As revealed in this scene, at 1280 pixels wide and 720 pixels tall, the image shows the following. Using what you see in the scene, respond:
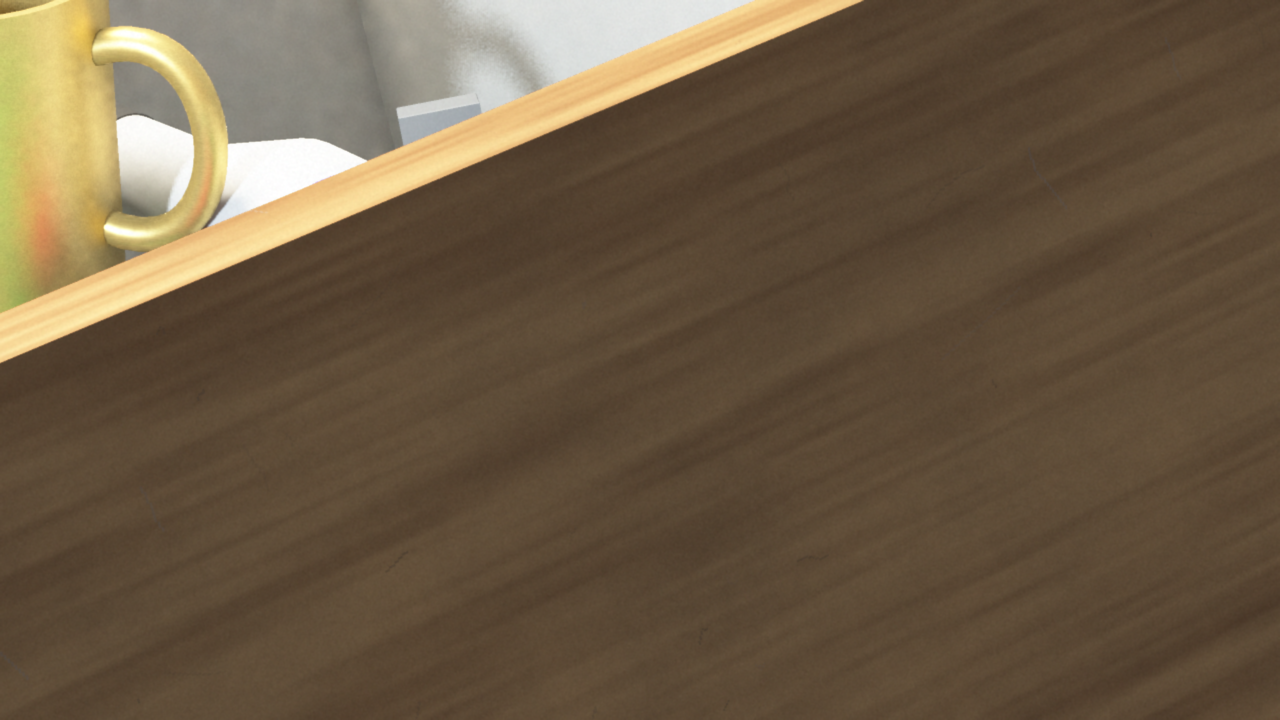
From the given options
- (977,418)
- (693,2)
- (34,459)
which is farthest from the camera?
(693,2)

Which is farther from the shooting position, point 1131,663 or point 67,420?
point 1131,663

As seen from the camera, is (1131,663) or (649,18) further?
(649,18)

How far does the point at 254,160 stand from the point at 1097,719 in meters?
0.45

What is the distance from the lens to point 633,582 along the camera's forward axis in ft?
2.58

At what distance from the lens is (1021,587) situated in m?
0.83

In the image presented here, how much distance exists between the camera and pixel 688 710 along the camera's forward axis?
0.80 meters

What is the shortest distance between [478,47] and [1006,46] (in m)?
0.59

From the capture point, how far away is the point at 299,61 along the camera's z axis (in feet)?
4.60

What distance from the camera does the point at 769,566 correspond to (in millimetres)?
800

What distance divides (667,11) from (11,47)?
21.1 centimetres

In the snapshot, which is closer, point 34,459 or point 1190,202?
point 34,459

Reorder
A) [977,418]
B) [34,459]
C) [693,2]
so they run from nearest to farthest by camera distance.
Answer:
1. [34,459]
2. [977,418]
3. [693,2]

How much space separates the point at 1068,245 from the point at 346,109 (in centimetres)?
63.0

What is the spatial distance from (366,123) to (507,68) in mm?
73

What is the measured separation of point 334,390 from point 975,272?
5.18 inches

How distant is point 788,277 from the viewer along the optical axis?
2.580 ft

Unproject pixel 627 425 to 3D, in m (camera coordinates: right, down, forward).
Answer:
(-0.002, 0.012, 0.777)

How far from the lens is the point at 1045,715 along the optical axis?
843 mm

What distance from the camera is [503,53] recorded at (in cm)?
137.0

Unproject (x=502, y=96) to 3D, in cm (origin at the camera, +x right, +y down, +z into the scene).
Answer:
(-4.3, -8.3, 138.0)

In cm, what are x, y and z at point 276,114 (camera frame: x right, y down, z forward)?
(-11.6, -7.8, 140.0)

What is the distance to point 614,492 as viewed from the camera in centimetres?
77.9
